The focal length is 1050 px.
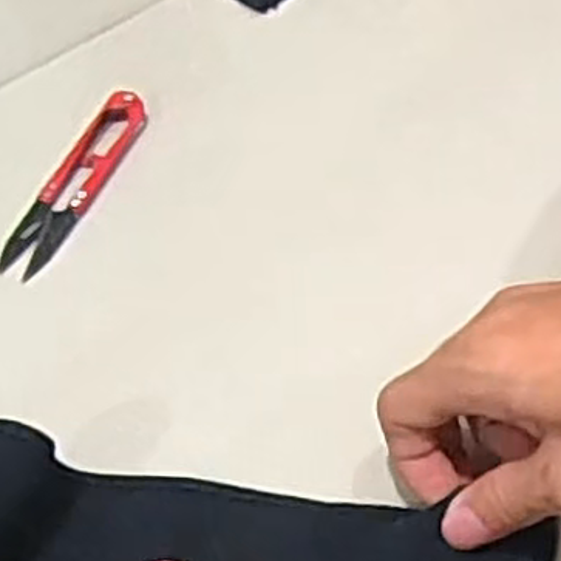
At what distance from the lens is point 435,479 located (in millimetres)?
354

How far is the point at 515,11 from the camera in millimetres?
569

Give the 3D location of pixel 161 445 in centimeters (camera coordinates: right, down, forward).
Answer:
(-4.6, 6.4, 40.4)

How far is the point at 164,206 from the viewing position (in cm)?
48.2

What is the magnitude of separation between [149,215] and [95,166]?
3.7 centimetres

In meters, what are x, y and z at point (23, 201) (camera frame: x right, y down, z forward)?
(-0.113, -0.033, 0.482)

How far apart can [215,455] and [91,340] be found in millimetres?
76

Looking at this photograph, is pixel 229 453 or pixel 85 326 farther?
pixel 85 326

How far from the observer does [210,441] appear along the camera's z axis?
1.326ft

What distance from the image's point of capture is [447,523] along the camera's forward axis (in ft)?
1.158

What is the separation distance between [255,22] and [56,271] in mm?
180

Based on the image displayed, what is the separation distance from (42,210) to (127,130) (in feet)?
0.191

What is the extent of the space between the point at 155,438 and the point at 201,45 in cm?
22.6

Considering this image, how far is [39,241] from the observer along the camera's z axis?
0.470 meters

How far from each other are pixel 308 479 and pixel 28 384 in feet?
0.391

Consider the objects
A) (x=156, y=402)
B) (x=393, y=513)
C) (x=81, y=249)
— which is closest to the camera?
(x=393, y=513)

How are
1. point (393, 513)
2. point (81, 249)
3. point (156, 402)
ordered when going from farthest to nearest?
point (81, 249)
point (156, 402)
point (393, 513)

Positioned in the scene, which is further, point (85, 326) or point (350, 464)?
point (85, 326)

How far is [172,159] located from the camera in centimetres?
49.9

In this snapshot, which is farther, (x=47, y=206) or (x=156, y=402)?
(x=47, y=206)

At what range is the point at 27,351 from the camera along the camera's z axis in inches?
17.08

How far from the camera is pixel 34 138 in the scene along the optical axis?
50.4cm

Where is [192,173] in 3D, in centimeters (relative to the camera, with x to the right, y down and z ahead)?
(-4.0, -4.8, 49.7)
